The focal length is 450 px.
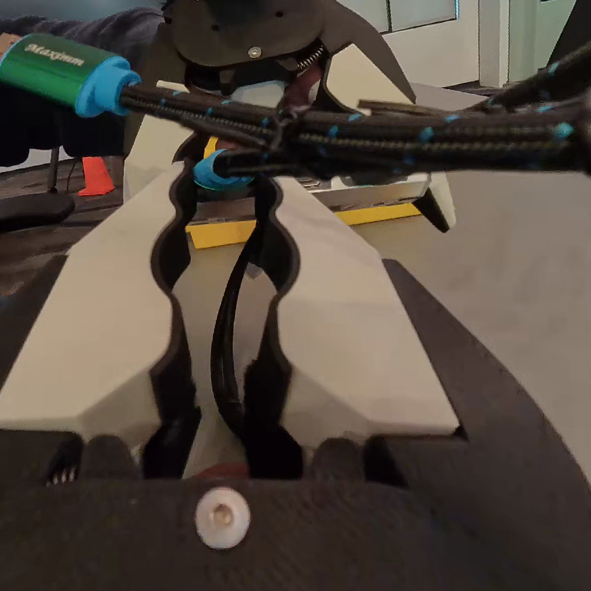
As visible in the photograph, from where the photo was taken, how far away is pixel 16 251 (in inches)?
101.84

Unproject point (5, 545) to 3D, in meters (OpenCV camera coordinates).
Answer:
(-0.031, 0.026, 0.049)

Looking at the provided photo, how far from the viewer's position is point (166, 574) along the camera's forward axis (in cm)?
5.0

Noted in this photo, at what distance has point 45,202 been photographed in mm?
512

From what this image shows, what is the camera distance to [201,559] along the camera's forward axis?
0.052 m

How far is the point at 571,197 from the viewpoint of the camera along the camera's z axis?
51.7 cm

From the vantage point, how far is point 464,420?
0.073m

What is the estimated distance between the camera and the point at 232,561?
52 millimetres

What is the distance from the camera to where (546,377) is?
0.986 feet

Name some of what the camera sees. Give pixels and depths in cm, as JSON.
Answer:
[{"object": "grey table", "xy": [554, 312], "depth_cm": 35.1}, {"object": "loose green plug", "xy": [50, 69], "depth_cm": 9.1}]
